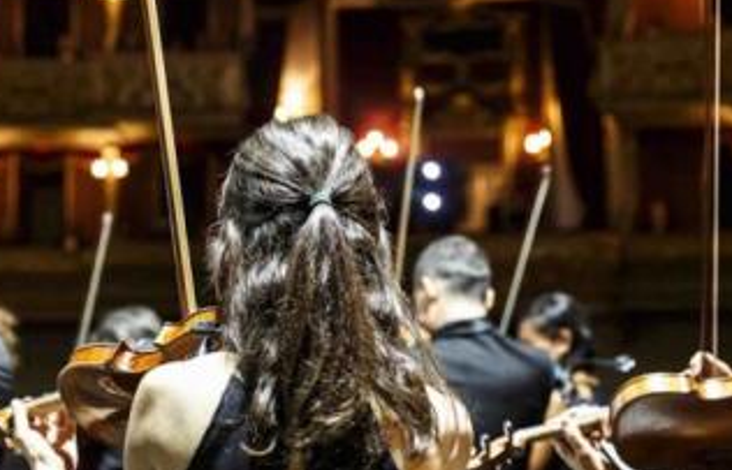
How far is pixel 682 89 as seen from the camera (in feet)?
68.3

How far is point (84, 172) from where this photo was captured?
914 inches

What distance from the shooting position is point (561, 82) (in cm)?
2166

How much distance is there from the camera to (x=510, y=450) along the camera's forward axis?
3.78 meters

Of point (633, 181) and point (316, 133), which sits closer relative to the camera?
point (316, 133)

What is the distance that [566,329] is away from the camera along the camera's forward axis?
7.84 m

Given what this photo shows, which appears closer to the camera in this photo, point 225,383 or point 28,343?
point 225,383

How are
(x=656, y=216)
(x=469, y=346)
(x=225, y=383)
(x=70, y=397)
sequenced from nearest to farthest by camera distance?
(x=225, y=383) → (x=70, y=397) → (x=469, y=346) → (x=656, y=216)

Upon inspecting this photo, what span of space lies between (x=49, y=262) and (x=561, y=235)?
5.96 m

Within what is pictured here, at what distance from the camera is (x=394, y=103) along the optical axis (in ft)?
72.6

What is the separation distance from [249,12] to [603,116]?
4421 millimetres

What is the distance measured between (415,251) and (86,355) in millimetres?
18055

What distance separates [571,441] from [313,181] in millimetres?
960

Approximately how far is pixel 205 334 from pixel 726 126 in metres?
18.5

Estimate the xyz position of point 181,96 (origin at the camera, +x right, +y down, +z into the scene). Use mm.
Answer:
(-2147, -1622, 22206)

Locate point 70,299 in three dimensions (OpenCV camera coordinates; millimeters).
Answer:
(-3409, 747, 22067)

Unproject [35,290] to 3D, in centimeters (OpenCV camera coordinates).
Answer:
(-382, 64, 2210)

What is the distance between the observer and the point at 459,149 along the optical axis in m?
22.0

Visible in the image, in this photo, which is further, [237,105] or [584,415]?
[237,105]

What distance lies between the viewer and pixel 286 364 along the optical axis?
2.65 metres

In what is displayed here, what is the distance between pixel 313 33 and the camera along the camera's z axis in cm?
2238

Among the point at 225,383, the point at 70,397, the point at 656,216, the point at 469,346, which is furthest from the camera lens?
the point at 656,216

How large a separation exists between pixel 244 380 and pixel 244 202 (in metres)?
0.27
